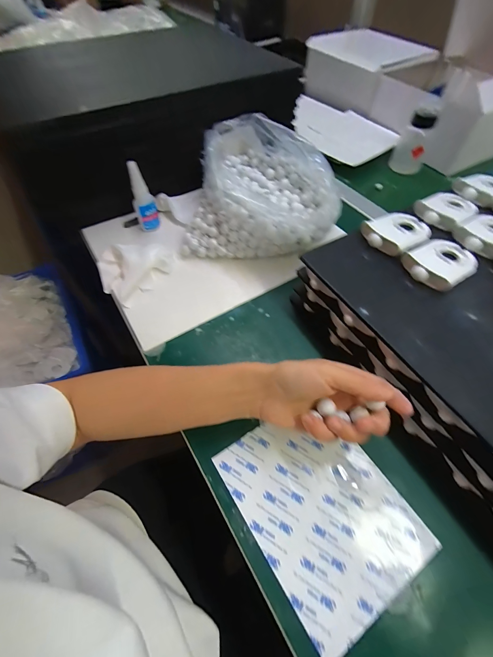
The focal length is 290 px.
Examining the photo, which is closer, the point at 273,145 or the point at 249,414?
the point at 249,414

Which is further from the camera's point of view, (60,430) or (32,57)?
(32,57)

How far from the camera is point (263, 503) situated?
0.28 metres

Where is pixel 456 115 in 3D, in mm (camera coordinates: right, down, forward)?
(394, -399, 546)

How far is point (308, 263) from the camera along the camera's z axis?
0.34 m

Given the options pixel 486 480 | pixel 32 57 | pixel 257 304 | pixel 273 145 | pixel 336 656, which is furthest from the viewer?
pixel 32 57

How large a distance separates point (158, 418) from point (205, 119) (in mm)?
482

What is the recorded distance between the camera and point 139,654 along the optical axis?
0.647 feet

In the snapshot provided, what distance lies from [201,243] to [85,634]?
0.42 meters

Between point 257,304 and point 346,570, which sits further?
point 257,304

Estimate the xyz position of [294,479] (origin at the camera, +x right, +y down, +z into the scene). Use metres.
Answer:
(0.048, 0.150, 0.290)

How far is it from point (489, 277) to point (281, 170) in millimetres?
346

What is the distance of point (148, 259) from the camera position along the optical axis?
0.44 metres

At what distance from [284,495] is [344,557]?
0.07 m

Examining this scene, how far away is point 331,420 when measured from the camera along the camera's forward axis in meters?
0.25

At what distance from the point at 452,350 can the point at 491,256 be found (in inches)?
6.01

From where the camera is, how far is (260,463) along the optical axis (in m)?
0.30

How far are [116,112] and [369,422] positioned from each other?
1.650 ft

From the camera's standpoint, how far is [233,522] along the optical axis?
27.0cm

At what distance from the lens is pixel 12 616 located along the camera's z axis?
0.17 meters

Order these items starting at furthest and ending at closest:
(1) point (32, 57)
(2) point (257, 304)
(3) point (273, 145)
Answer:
(1) point (32, 57)
(3) point (273, 145)
(2) point (257, 304)

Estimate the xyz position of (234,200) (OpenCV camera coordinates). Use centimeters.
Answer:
(-1.7, -17.9, 40.7)

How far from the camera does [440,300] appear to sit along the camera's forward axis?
0.31 m
